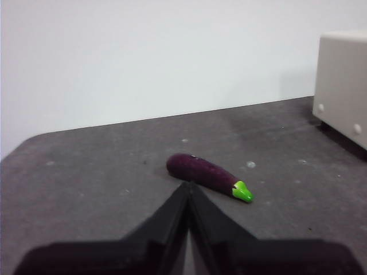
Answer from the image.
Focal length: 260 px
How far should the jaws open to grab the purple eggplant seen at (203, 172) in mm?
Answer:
39
